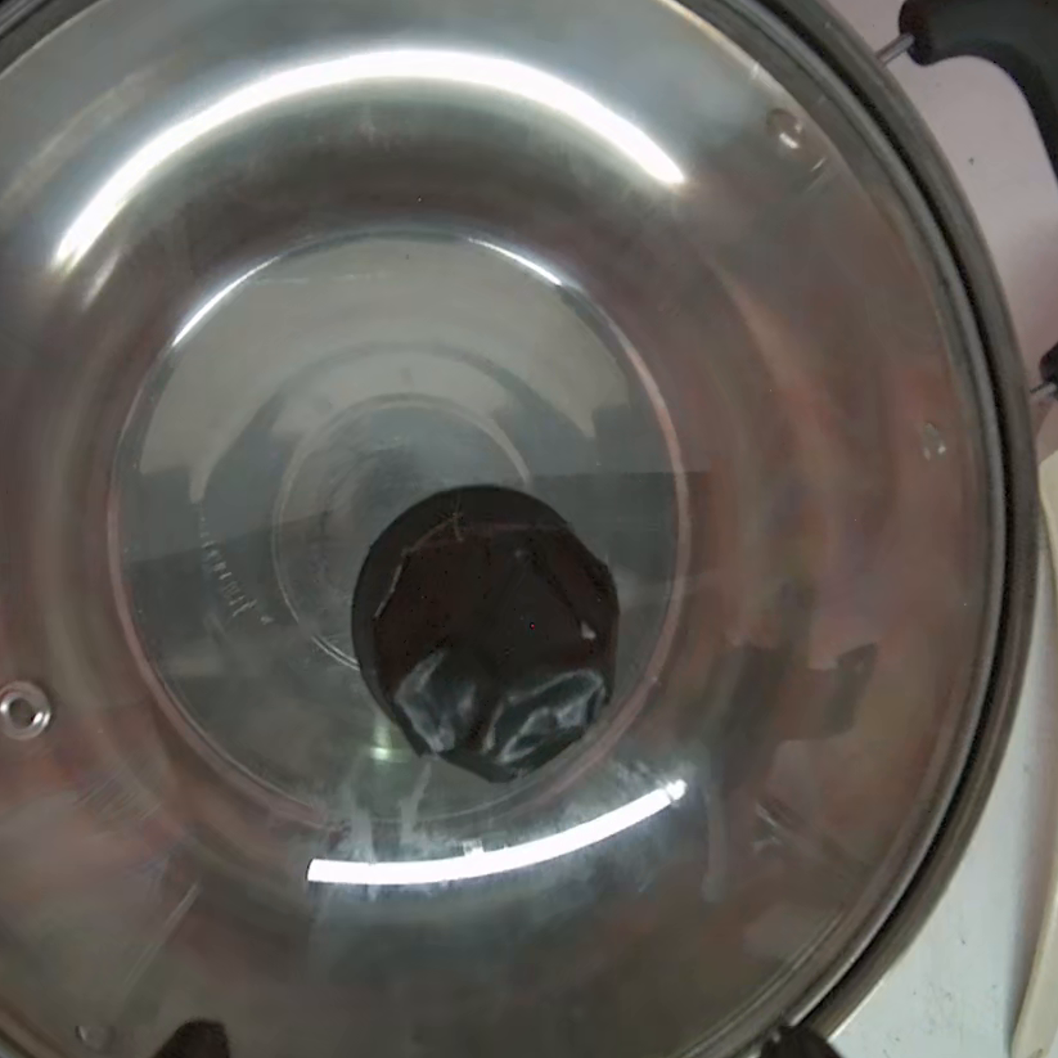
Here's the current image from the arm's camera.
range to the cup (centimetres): Not found
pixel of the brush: No brush in this image
